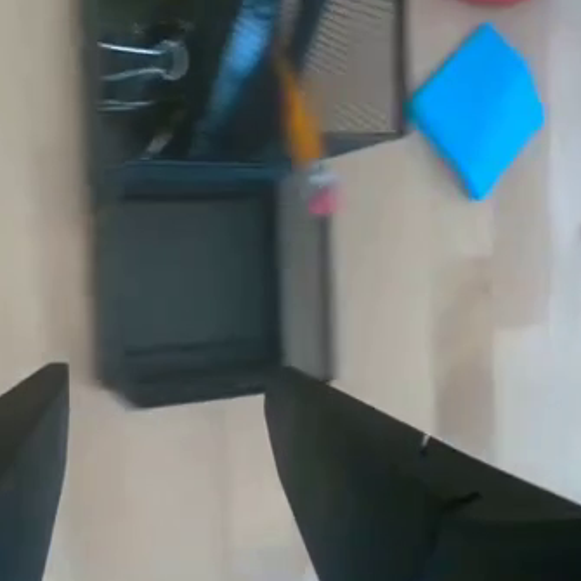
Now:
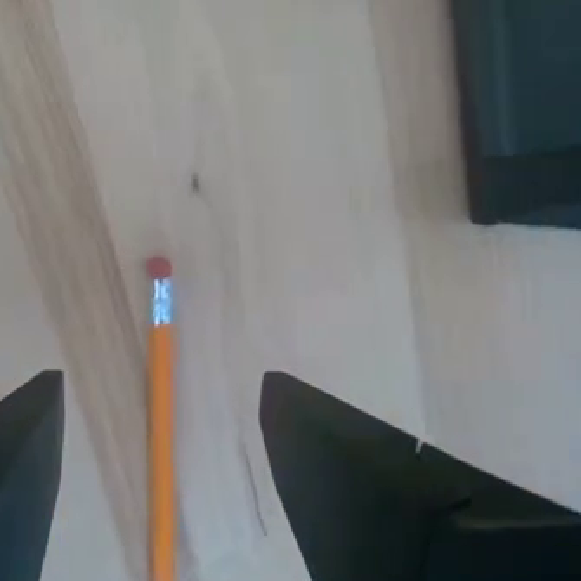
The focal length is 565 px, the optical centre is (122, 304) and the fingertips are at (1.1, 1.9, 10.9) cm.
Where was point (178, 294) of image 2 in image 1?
out of view
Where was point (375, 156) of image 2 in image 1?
[32, 328]
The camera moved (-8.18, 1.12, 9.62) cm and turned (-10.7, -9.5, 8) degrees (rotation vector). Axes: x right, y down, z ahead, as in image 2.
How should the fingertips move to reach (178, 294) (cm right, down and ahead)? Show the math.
In image 1: out of view, so can't triangulate
Depth ≈ 18.1 cm
Right of the camera = (x - centre x) × depth / focal length = (178 - 122) × 18.1 / 565 = 1.8 cm
Down from the camera = (y - centre y) × depth / focal length = (294 - 304) × 18.1 / 565 = -0.3 cm
Offset = (right, down, depth) - fingertips = (1.8, -0.3, 18.1) - (1.1, 1.9, 10.9) = (0.7, -2.2, 7.2) cm
Would the fingertips close on that exact spot? no
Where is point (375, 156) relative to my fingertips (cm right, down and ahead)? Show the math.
In image 1: (32, 328)
Lens distortion: small
Corrected for the turn = (32, 328) rotated by (10.7, 9.5, -8) degrees = (123, 228)
Disparity in x = 123 - 375 = -252 px
Pixels from centre = 123 - 122 = 1 px
Depth = (focal length × move right - pixels from centre × move ahead) / disparity = (565 × (-8.18) - 1 × 9.62) / (-252) = (-4621.7 - 9.62) / (-252) = -4631.32 / (-252) = 18.4 cm
Right of the camera = (x - centre x) × depth / focal length = (375 - 122) × 18.4 / 565 = 8.2 cm
Down from the camera = (y - centre y) × depth / focal length = (156 - 304) × 18.4 / 565 = -4.8 cm
Offset = (right, down, depth) - fingertips = (8.2, -4.8, 18.4) - (1.1, 1.9, 10.9) = (7.1, -6.7, 7.5) cm
Would the fingertips close on that exact spot? no
